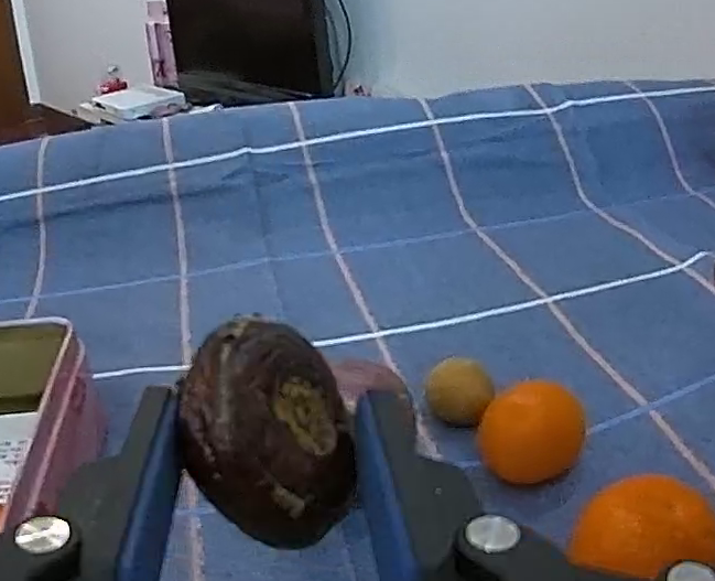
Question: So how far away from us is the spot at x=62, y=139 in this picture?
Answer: Estimated at 0.426 metres.

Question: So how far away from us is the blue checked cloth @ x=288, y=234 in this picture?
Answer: Estimated at 0.400 metres.

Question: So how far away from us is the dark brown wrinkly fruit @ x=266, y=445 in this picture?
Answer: Estimated at 0.105 metres.

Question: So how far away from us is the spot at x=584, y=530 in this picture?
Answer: Estimated at 0.175 metres.

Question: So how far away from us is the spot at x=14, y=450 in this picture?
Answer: Estimated at 0.242 metres.

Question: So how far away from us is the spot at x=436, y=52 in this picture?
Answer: Estimated at 1.509 metres.

